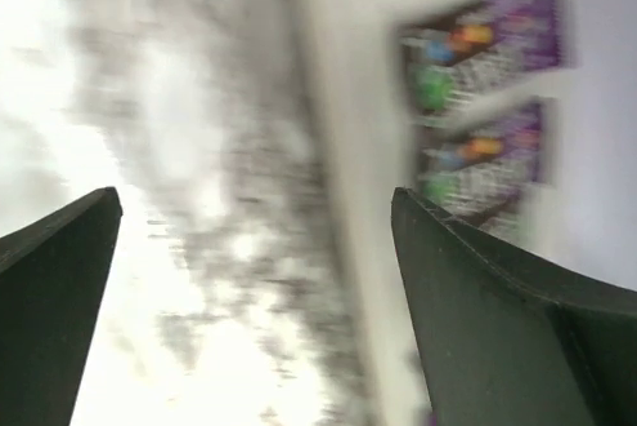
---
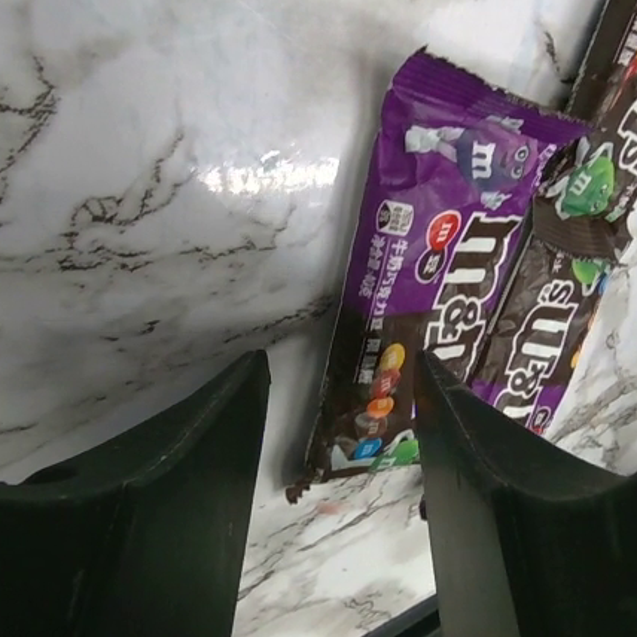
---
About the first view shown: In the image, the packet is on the right.
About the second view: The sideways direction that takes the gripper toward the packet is right.
